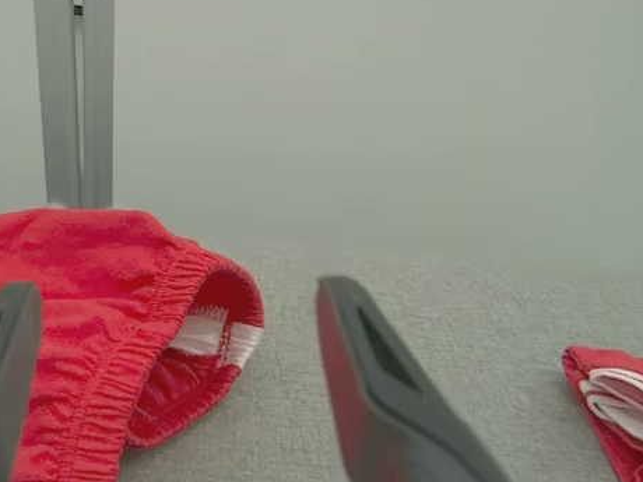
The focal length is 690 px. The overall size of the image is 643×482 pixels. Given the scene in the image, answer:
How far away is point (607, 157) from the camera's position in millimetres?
742

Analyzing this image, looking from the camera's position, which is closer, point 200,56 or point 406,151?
point 200,56

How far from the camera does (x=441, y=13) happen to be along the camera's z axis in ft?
2.174

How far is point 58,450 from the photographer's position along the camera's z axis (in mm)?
200

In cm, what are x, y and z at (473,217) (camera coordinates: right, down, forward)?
(15.0, -2.4, 76.1)

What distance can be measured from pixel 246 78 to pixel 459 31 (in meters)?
0.195

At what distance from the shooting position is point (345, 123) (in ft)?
2.304

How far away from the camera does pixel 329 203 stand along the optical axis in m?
0.740

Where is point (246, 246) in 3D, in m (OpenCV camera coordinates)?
(-0.047, 0.003, 0.437)

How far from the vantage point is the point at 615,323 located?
0.419m

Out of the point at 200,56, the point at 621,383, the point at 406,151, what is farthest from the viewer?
the point at 406,151

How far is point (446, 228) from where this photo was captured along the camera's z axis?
2.509 ft

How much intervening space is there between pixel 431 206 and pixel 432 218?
14 millimetres

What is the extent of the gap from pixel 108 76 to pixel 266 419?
1.573 ft

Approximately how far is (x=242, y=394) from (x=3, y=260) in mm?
118

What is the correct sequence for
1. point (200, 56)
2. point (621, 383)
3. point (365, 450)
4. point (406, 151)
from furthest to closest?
point (406, 151)
point (200, 56)
point (621, 383)
point (365, 450)

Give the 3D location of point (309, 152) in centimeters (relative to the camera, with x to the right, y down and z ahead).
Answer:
(-1.3, -8.9, 71.3)

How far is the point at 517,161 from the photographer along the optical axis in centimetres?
73.7

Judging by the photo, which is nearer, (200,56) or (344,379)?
(344,379)

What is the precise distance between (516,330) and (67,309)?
244mm

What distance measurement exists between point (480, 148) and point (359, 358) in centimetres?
65.8

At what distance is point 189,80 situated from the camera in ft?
2.188
